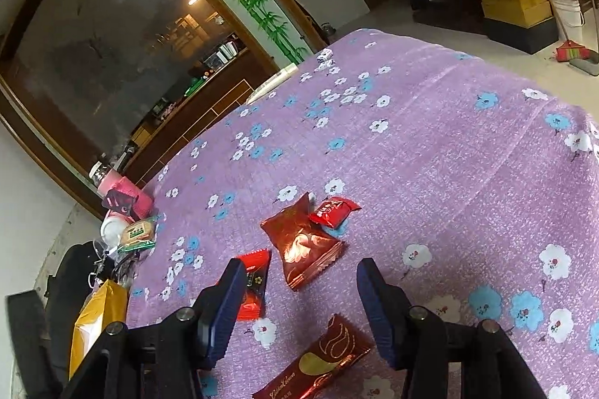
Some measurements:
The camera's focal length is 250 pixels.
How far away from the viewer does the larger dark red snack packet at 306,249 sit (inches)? 6.9
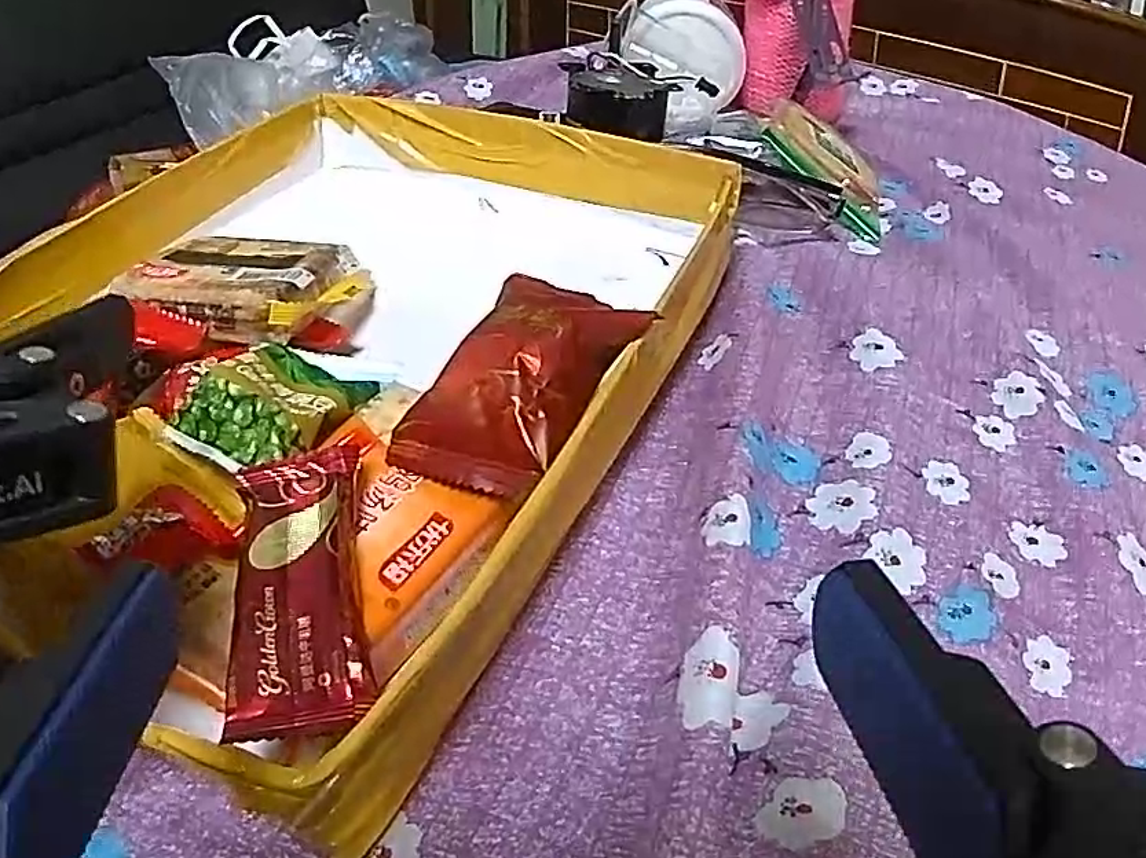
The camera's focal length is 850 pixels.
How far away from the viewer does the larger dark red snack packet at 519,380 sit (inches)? 8.7
